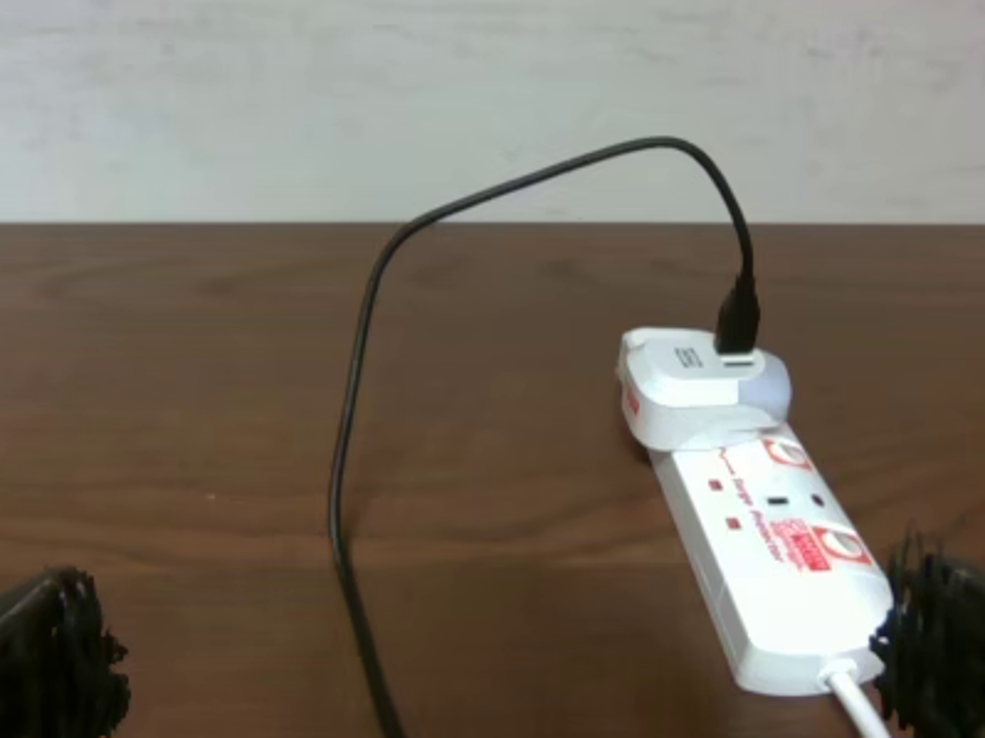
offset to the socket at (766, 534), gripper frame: Right by 10.7 cm, then down by 12.2 cm, then forward by 17.8 cm
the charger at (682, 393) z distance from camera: 33.9 cm
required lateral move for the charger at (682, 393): Right
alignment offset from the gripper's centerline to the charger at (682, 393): Right by 8.2 cm, then down by 8.7 cm
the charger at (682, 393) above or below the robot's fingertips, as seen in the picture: Above
